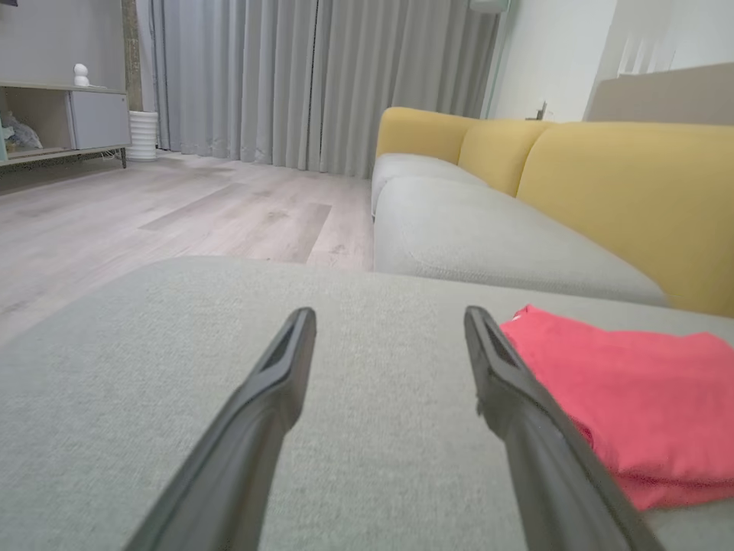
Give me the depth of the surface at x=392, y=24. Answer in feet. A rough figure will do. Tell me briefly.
About 11ft.

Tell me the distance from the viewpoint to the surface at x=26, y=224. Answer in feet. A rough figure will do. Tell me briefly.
Roughly 5ft from the viewpoint.

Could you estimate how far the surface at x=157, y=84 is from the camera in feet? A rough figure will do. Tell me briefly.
About 11ft.

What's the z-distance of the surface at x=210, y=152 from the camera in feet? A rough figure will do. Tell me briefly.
12ft, roughly.

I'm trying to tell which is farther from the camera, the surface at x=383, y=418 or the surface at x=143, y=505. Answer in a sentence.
The surface at x=383, y=418 is further away.

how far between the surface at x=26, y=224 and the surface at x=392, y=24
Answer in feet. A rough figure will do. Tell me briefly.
roughly 10ft

